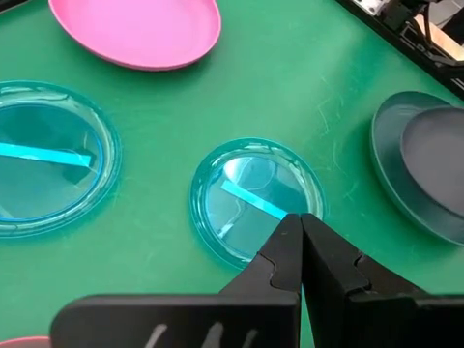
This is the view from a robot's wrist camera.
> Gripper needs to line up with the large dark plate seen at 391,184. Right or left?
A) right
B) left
A) right
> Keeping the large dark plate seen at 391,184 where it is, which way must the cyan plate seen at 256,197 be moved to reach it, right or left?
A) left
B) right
B) right
